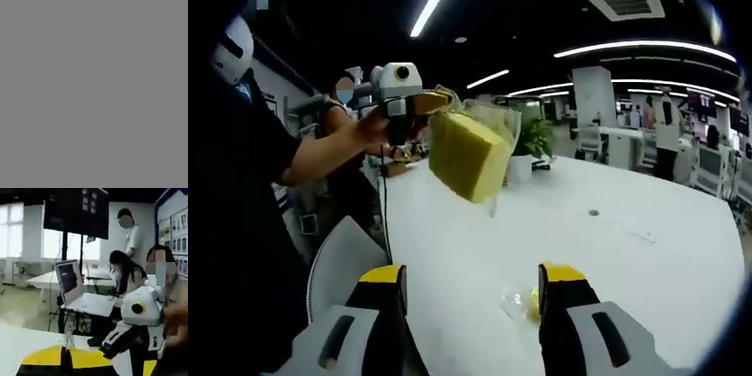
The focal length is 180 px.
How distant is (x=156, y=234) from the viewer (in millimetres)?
4271

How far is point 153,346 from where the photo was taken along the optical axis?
0.908 ft

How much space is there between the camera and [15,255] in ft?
15.648

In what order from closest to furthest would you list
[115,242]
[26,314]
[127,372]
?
1. [127,372]
2. [26,314]
3. [115,242]

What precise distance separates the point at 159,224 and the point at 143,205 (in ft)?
2.752

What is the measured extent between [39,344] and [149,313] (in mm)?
572

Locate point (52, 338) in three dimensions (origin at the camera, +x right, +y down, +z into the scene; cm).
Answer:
(-18.6, 26.7, 78.4)

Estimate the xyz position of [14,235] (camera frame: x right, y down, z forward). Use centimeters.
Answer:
(-234.4, -136.0, 472.2)

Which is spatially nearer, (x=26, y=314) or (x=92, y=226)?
(x=92, y=226)

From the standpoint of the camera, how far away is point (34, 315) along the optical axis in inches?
115.37

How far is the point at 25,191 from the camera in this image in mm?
3939

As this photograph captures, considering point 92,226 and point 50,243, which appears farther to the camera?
point 50,243

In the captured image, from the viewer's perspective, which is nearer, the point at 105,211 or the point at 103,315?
the point at 103,315

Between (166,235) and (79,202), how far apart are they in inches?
120.94

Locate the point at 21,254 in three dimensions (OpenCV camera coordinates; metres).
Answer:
(-2.107, -0.796, 4.764)

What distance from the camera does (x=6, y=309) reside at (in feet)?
9.882

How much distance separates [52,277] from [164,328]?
2.348 metres

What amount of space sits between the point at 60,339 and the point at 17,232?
477.1cm

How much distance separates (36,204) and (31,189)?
806 mm

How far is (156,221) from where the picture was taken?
13.959 feet

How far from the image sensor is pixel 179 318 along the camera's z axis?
1.160 ft

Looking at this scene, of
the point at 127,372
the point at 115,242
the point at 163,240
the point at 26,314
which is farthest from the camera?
the point at 115,242

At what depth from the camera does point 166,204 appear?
327.7 centimetres
